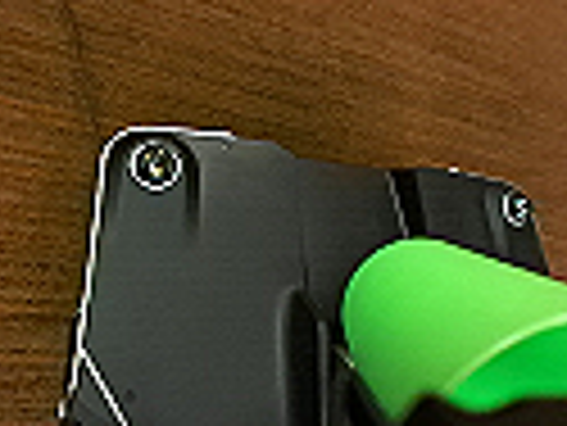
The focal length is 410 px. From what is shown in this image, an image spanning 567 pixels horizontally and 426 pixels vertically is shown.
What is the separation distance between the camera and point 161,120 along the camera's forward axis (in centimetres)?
58.5

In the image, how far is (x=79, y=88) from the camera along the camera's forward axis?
66.4 cm

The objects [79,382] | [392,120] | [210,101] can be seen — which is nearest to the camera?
[79,382]

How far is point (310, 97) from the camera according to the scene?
850mm

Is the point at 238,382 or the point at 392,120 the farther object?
the point at 392,120

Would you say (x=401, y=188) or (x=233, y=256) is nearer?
(x=233, y=256)

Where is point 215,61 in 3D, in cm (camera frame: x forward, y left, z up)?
(69.6, 11.4, 25.6)

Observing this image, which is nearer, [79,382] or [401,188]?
[79,382]

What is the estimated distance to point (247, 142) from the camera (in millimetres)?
512

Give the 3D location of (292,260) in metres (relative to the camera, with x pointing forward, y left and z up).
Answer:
(0.470, -0.011, -0.054)

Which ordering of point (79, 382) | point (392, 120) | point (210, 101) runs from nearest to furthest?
point (79, 382) < point (210, 101) < point (392, 120)

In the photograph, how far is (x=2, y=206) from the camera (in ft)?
2.03

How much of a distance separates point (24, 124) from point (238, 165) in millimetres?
344

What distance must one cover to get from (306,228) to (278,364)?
0.589 ft

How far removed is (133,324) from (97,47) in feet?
1.74

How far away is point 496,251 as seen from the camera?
61.9cm

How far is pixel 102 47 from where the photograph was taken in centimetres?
71.6

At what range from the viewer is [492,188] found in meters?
0.65

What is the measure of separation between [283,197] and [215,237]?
10.0cm

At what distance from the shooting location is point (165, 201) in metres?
0.45

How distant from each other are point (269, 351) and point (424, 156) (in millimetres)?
426

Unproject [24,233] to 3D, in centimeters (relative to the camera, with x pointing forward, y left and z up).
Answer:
(61.7, 38.0, -3.0)

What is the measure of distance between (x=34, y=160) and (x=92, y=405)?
36.4cm
